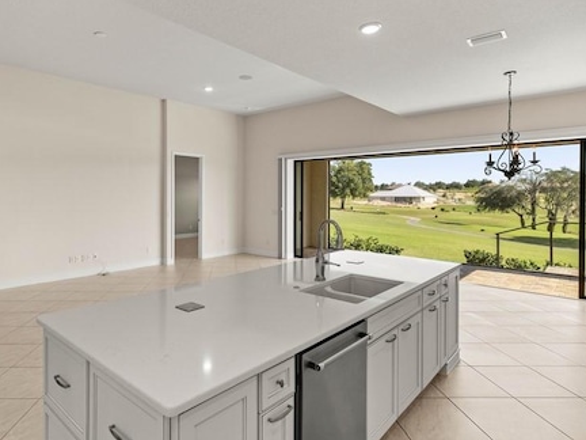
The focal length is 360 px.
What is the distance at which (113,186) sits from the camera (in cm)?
556

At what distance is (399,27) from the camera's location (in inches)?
109

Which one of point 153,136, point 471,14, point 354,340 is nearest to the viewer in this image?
point 354,340

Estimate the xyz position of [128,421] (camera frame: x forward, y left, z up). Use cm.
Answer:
(101, 48, -57)

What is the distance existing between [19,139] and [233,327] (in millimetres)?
4840

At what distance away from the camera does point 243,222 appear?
26.1 feet

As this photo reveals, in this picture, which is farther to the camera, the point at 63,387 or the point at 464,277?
the point at 464,277

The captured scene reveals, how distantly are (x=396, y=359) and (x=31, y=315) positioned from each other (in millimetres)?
3624

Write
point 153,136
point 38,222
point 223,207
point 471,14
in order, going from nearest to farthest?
point 471,14, point 38,222, point 153,136, point 223,207

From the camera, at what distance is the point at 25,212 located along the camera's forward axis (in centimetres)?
452

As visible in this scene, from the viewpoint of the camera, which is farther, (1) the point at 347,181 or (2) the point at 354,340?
(1) the point at 347,181

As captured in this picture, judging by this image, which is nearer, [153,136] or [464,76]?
[464,76]

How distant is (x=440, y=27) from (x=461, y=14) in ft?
0.69

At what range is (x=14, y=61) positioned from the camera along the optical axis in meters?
4.04

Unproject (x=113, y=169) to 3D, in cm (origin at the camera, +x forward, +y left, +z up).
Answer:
(554, 299, 84)

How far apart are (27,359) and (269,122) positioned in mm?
5937

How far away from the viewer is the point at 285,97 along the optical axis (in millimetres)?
6248

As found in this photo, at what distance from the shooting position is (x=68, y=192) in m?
4.99

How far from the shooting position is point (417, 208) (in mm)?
8046

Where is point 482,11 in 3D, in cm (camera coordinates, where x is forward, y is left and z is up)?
(259, -125, 142)

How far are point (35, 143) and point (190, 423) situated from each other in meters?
5.19

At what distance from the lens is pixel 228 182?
758 centimetres

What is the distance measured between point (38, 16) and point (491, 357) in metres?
5.04
